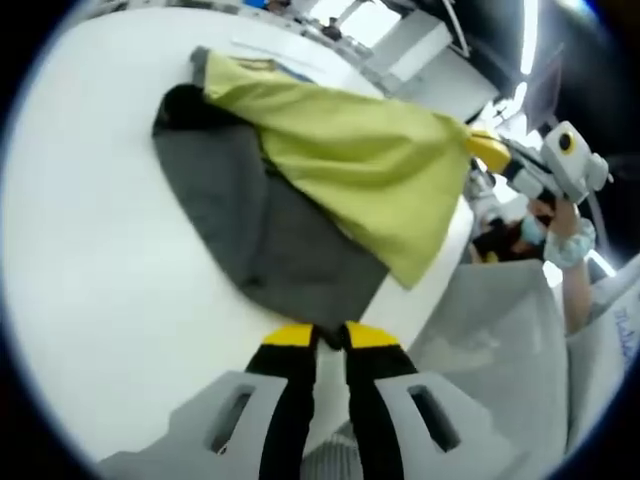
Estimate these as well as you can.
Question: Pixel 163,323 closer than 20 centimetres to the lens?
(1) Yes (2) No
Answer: (1) Yes

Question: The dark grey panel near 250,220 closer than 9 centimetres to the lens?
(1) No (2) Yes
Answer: (1) No

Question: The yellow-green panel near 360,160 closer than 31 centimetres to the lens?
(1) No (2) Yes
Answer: (2) Yes

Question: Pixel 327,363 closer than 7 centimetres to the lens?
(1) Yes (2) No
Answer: (2) No

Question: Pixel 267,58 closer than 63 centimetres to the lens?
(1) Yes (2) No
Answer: (1) Yes

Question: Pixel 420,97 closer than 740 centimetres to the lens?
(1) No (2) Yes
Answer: (2) Yes

